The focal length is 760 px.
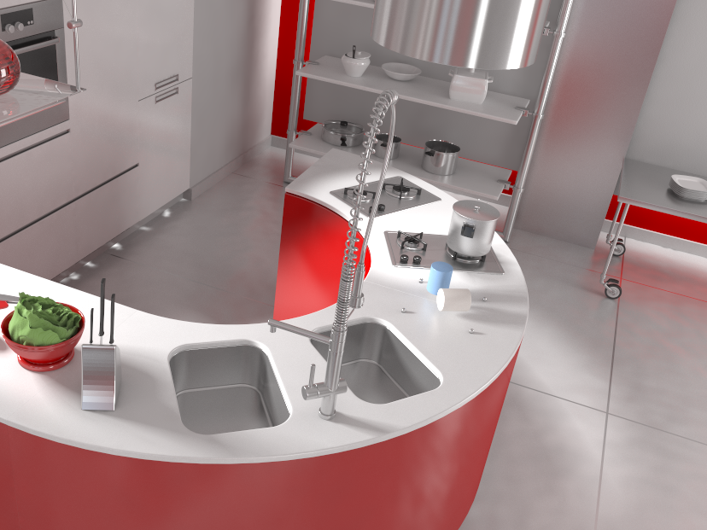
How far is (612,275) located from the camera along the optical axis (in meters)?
5.06

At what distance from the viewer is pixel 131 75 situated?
4146 mm

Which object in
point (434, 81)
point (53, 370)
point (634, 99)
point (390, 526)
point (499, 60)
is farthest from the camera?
point (434, 81)

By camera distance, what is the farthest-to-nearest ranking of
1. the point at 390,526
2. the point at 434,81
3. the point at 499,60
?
the point at 434,81 > the point at 499,60 > the point at 390,526

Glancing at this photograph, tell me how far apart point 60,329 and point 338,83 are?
3.22 meters

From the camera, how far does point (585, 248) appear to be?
5.35m

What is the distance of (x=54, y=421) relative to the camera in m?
1.99

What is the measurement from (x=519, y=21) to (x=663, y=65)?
2.54 m

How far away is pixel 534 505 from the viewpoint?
3.17 metres

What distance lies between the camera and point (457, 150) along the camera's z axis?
16.9ft

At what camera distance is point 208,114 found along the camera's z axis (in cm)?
513

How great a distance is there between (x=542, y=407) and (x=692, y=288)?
192 centimetres

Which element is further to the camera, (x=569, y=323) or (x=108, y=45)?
(x=569, y=323)

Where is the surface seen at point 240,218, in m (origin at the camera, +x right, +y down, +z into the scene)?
(-0.76, -0.32, 5.07)

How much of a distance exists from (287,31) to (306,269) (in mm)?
2882

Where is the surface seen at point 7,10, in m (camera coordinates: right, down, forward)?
(-1.47, -1.08, 3.16)

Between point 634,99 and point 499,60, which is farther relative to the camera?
point 634,99

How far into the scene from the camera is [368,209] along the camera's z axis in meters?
3.37

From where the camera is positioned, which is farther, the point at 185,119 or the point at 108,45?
the point at 185,119

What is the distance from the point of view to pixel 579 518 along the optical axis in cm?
314

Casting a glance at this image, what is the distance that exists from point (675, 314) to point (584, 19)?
1.91 metres

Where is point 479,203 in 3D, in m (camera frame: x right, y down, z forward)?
(0.51, -0.25, 3.08)

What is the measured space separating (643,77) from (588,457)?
8.28 ft
